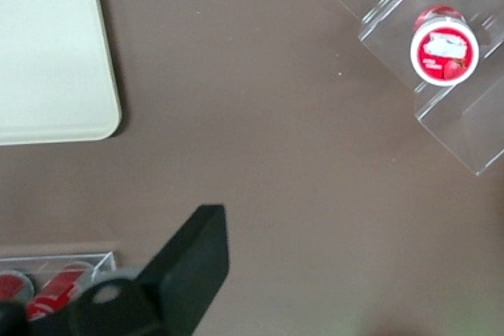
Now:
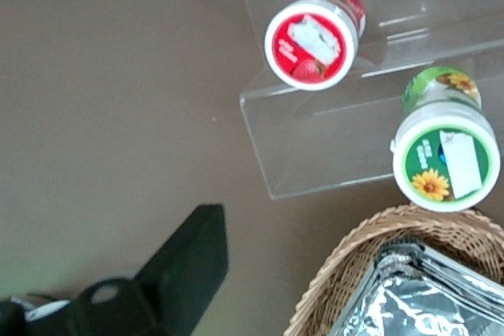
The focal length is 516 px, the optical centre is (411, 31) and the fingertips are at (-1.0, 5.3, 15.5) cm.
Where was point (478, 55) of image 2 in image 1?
out of view
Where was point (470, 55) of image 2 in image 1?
out of view
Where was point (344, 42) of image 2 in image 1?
[465, 35]
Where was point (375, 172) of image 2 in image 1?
out of view
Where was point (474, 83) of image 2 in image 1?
out of view
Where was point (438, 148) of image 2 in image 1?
out of view
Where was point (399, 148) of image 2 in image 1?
out of view
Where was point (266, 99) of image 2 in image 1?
[435, 107]
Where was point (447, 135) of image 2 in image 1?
out of view
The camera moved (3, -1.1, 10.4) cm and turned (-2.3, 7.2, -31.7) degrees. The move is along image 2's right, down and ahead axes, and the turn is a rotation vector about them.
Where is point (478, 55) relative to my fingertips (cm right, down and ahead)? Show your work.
Match in image 1: out of view, so can't triangulate
Depth by eye ≈ 33.7 cm
Right of the camera = (x - centre x) · depth / focal length = (478 - 411) · 33.7 / 516 = 4.4 cm
Down from the camera = (y - centre y) · depth / focal length = (55 - 31) · 33.7 / 516 = 1.6 cm
Offset = (right, down, depth) - fingertips = (4.4, 1.6, 33.7) - (-1.0, 5.3, 15.5) = (5.4, -3.7, 18.2) cm
Between the fingers? no
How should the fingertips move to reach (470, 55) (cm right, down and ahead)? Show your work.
Match in image 1: out of view, so can't triangulate
Depth by eye ≈ 33.7 cm
Right of the camera = (x - centre x) · depth / focal length = (470 - 411) · 33.7 / 516 = 3.9 cm
Down from the camera = (y - centre y) · depth / focal length = (55 - 31) · 33.7 / 516 = 1.6 cm
Offset = (right, down, depth) - fingertips = (3.9, 1.6, 33.7) - (-1.0, 5.3, 15.5) = (4.9, -3.7, 18.2) cm
Between the fingers? no
